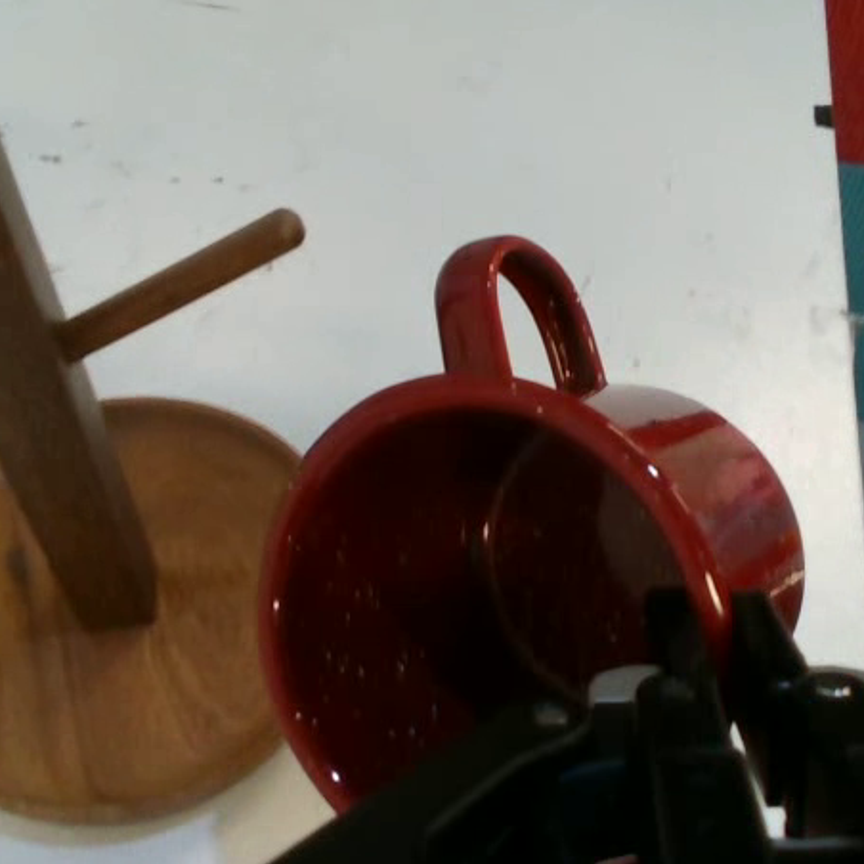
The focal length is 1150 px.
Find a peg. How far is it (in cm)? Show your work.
Location: (178, 281)
Edges: (60, 346), (301, 221)
Span in the image = √((301 - 60)² + (346 - 221)²) = 271 px
True span ≈ 6.2 cm
Distance from the camera = focal length · true span / span in the image = 1150 · 6.2 / 271 = 26.3 cm
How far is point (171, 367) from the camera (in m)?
0.438
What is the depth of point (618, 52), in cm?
55.7
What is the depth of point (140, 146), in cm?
50.1
